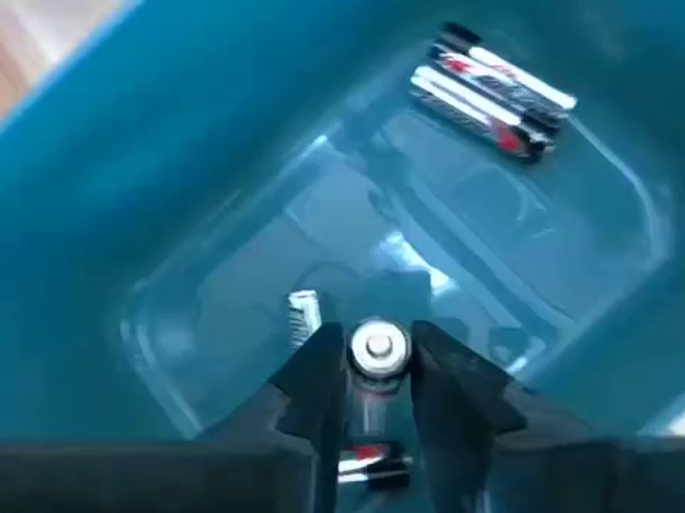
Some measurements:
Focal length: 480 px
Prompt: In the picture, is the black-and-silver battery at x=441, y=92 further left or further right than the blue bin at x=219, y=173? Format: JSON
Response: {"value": "right"}

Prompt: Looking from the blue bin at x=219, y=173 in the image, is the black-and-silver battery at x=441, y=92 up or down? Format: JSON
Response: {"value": "up"}

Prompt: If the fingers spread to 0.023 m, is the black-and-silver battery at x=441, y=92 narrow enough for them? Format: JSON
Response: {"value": true}

